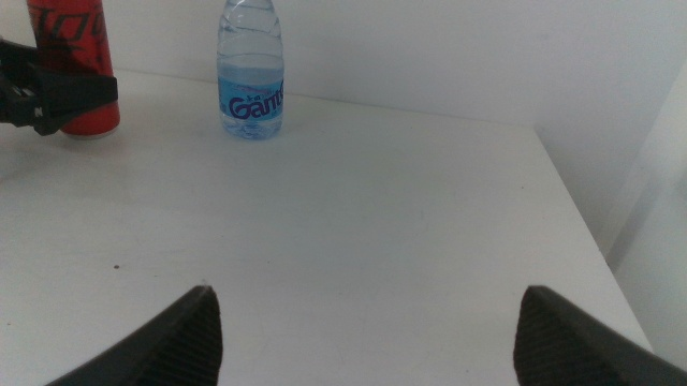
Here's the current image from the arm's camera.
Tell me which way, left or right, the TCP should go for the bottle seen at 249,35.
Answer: Left.
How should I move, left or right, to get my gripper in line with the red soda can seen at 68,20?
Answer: Left.
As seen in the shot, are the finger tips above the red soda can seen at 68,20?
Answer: No.
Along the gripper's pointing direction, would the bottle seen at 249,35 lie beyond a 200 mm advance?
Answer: Yes.
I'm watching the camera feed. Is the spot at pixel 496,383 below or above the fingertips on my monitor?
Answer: Below.
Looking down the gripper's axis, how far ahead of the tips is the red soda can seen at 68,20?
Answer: 12.9 in.
